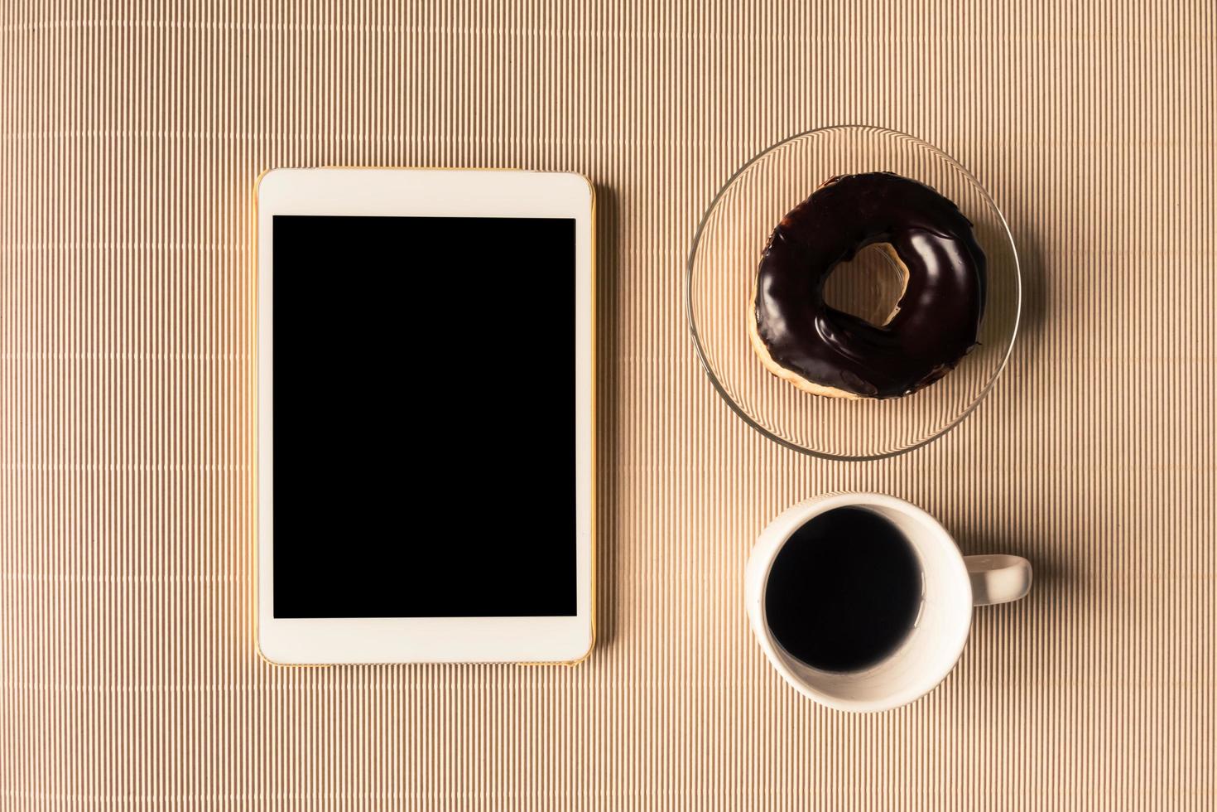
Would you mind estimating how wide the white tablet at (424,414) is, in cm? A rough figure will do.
14 centimeters.

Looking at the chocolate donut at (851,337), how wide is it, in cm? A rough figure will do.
10 centimeters.

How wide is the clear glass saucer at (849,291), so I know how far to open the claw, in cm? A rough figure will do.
13 centimeters.

